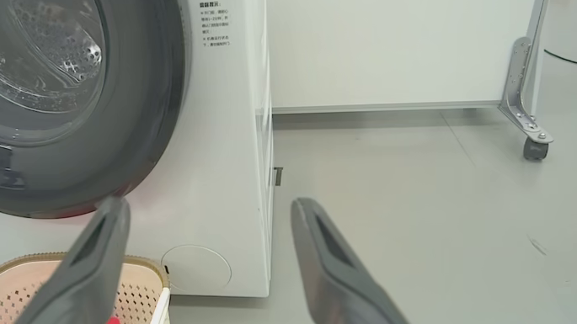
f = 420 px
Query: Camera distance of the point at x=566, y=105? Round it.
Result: Depth: 126 cm.
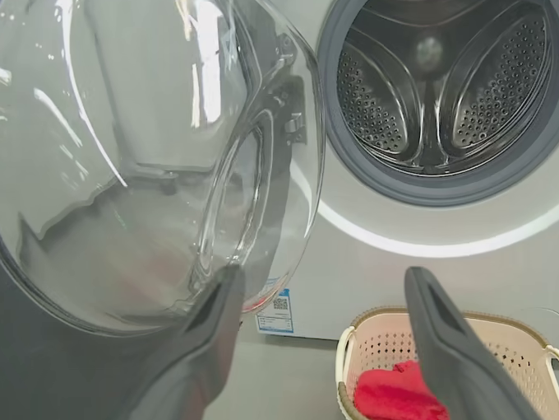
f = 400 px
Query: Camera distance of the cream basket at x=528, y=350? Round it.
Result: Depth: 52 cm.
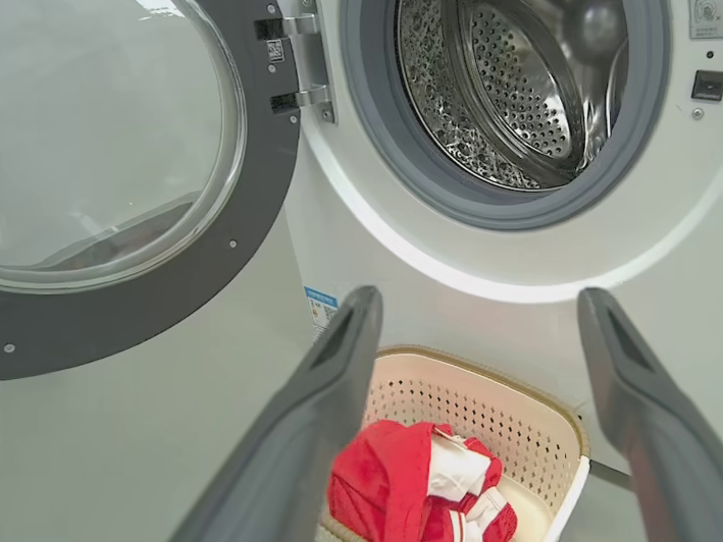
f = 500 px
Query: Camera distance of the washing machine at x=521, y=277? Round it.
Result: Depth: 50 cm.
